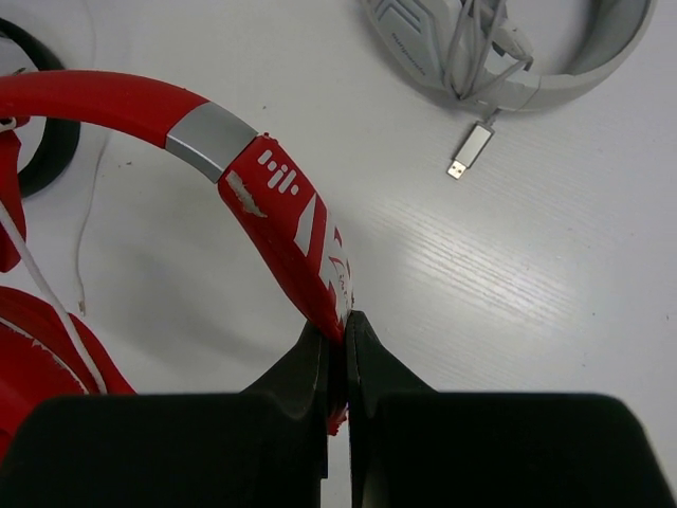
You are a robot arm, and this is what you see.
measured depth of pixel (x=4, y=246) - 5.5 in
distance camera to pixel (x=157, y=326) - 15.0 in
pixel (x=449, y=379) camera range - 14.0 in
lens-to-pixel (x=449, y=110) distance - 13.7 in
